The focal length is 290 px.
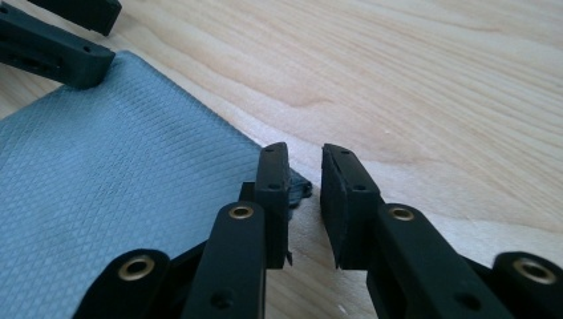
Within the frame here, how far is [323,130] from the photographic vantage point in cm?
12.9

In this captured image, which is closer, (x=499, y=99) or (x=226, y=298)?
(x=226, y=298)

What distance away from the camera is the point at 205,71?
149mm

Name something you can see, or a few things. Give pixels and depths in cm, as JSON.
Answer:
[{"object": "cloth", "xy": [121, 165], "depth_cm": 10.8}]

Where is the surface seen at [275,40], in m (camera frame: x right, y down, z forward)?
(-0.003, -0.066, 0.157)

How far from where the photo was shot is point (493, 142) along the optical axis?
12.3 centimetres

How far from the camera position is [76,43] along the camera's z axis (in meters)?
0.122

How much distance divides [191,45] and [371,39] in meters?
0.098

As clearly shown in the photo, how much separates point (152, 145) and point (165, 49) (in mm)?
73

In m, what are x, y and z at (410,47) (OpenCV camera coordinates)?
(0.069, -0.060, 0.152)

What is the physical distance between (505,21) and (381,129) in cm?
10.7

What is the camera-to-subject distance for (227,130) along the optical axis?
0.116m

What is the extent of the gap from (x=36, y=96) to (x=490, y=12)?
0.250 metres

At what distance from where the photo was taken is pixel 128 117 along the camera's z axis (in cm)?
12.2

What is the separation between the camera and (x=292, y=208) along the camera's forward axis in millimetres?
105

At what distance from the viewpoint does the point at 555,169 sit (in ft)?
0.382

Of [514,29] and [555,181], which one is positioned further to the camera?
[514,29]

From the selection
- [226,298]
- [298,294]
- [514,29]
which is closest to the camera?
[226,298]
